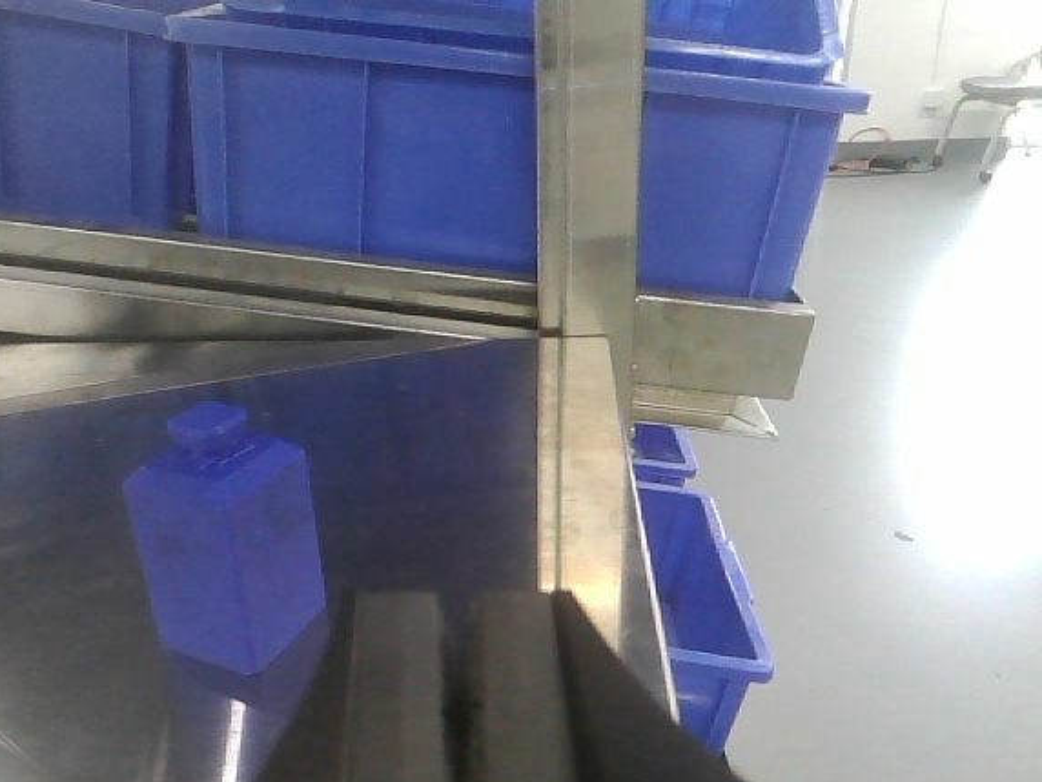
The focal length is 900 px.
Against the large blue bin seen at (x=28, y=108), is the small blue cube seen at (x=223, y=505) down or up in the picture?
down
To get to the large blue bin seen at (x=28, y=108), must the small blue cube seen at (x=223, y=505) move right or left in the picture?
left
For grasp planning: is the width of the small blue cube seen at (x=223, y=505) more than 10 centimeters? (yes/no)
no
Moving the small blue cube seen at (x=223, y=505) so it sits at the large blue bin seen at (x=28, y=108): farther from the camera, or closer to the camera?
farther
